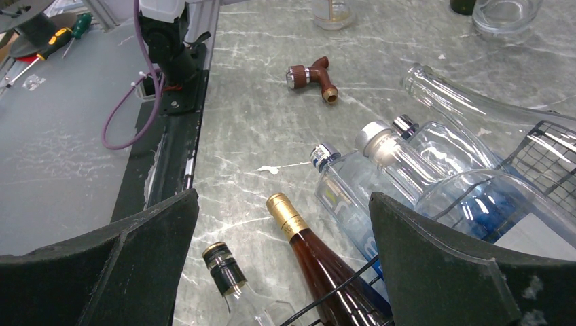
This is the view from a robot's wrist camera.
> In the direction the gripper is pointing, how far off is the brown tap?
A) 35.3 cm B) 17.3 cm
A
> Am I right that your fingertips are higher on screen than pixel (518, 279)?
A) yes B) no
A
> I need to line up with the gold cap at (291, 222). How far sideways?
0.3 cm to the right
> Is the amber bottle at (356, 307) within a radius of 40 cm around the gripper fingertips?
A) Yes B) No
A
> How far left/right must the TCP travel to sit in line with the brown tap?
1.8 cm to the right
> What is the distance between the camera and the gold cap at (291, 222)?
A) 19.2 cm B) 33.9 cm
B
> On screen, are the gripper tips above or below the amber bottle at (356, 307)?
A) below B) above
B
